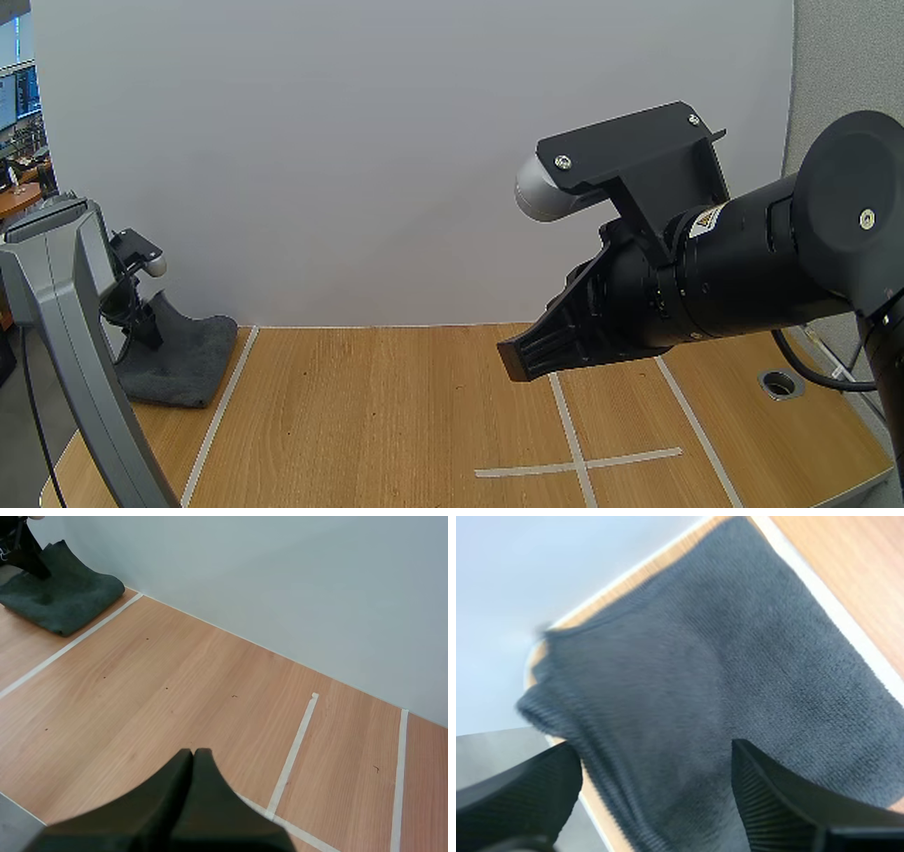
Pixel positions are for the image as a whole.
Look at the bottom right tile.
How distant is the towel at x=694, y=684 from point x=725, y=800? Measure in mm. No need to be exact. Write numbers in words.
ninety-one millimetres

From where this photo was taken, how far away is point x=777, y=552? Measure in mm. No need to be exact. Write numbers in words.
two hundred twelve millimetres

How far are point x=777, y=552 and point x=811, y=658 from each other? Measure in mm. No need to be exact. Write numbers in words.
eighty-seven millimetres

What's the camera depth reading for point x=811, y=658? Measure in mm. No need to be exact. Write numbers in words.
two hundred two millimetres

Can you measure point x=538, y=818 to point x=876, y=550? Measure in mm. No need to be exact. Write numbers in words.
two hundred sixty-four millimetres

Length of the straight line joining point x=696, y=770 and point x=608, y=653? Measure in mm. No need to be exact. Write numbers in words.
one hundred twenty millimetres

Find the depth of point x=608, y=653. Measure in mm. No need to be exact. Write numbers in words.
two hundred thirty millimetres

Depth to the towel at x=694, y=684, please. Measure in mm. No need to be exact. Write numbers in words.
two hundred fifteen millimetres

